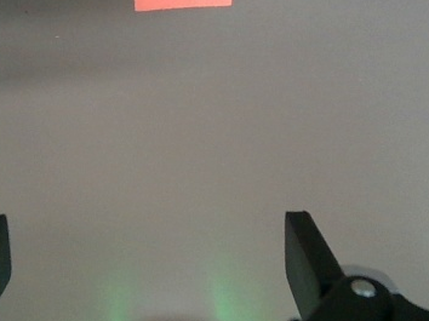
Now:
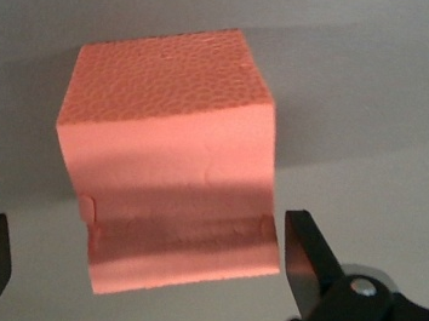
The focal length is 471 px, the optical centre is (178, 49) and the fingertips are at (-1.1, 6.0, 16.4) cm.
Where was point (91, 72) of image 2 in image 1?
out of view
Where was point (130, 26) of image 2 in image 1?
out of view
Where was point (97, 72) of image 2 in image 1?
out of view
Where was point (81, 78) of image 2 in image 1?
out of view
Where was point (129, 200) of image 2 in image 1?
out of view
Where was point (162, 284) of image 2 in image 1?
[171, 7]
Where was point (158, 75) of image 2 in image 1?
out of view
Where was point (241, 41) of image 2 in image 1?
out of view
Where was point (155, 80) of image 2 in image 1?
out of view
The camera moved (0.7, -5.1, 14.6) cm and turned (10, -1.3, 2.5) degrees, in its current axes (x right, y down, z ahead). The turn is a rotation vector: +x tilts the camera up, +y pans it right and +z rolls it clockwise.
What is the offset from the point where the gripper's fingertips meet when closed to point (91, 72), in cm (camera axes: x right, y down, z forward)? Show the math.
In image 1: out of view, so can't triangulate
Estimated depth: about 15.6 cm
Right of the camera = (x - centre x) * depth / focal length = (91 - 178) * 15.6 / 471 = -2.9 cm
Down from the camera = (y - centre y) * depth / focal length = (72 - 49) * 15.6 / 471 = 0.8 cm
Offset = (right, down, depth) - fingertips = (-2.9, 0.8, 15.6) - (-1.1, 6.0, 16.4) = (-1.8, -5.2, -0.8) cm
Would closing now pinch that exact spot? no
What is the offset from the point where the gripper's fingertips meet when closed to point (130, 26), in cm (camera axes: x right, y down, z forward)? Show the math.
In image 1: out of view, so can't triangulate
Estimated depth: about 17.5 cm
Right of the camera = (x - centre x) * depth / focal length = (130 - 178) * 17.5 / 471 = -1.8 cm
Down from the camera = (y - centre y) * depth / focal length = (26 - 49) * 17.5 / 471 = -0.9 cm
Offset = (right, down, depth) - fingertips = (-1.8, -0.9, 17.5) - (-1.1, 6.0, 16.4) = (-0.7, -6.9, 1.1) cm
Would closing now pinch that exact spot? no
